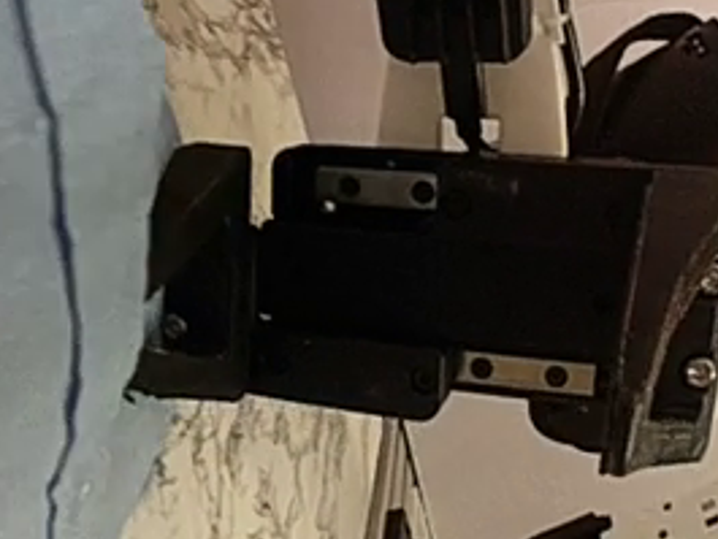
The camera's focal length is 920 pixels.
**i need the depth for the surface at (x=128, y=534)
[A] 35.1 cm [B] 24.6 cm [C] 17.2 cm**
[B] 24.6 cm

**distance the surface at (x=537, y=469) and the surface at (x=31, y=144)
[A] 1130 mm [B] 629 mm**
[B] 629 mm

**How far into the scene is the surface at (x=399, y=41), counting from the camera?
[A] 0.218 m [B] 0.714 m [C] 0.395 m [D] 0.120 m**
[A] 0.218 m

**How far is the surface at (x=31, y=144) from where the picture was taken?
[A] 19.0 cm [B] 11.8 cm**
[A] 19.0 cm

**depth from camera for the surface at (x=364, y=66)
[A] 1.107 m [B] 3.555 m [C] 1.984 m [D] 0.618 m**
[D] 0.618 m

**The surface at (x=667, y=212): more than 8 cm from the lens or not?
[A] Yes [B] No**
[A] Yes

